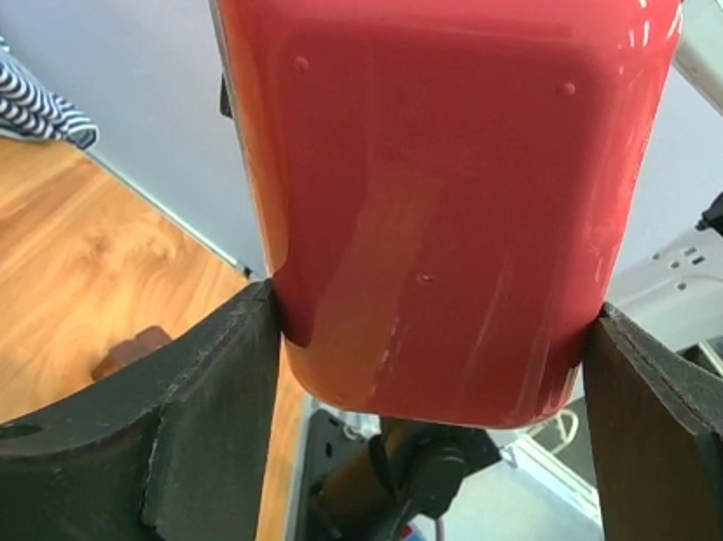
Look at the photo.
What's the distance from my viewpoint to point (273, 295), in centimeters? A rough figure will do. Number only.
13
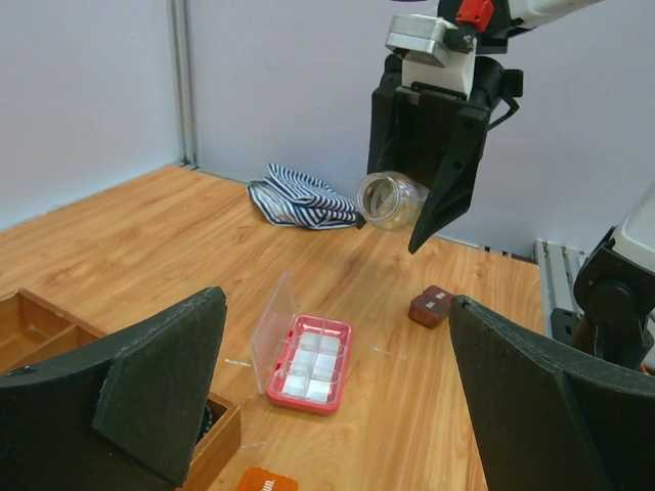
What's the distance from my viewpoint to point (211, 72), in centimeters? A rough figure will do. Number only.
79
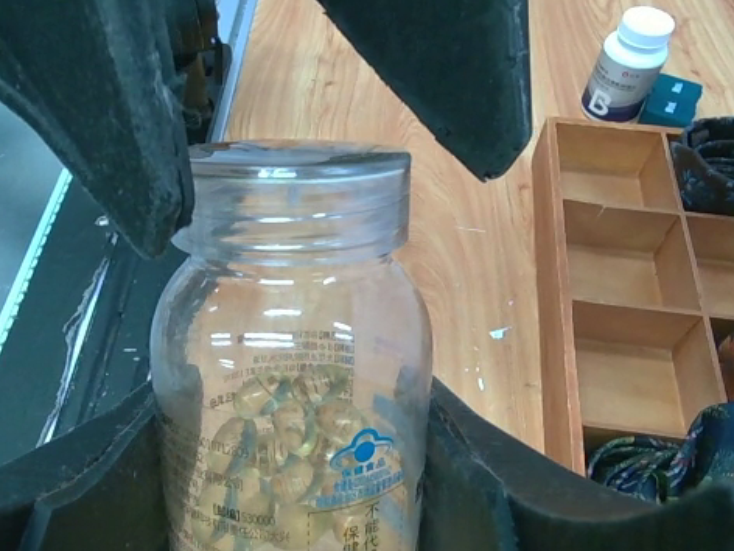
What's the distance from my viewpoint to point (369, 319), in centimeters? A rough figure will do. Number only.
9
